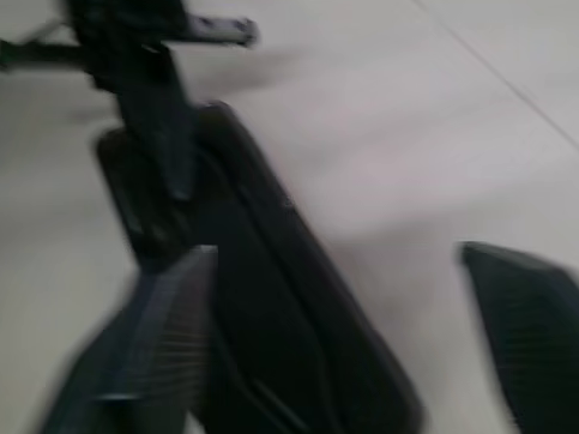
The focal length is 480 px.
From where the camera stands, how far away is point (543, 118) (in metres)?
0.327

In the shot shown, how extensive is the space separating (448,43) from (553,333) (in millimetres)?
342

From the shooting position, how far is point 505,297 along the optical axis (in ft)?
0.285

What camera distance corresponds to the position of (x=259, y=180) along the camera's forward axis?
9.72 inches

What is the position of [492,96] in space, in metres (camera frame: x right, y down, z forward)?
(0.140, -0.083, 0.336)

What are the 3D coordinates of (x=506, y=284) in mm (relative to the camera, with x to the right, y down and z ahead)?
(39, 12, 87)

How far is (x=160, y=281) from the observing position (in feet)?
0.258

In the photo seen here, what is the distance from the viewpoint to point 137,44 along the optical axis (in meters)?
0.204

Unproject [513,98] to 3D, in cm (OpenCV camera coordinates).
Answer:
(15.5, -8.2, 33.7)

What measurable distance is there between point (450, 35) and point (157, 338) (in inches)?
14.79

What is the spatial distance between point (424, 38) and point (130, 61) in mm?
249

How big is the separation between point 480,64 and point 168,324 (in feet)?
1.156

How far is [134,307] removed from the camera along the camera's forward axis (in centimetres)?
7.1

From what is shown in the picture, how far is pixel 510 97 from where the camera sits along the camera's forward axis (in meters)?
0.338

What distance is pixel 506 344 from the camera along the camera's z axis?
8.4cm

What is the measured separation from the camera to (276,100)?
303 millimetres
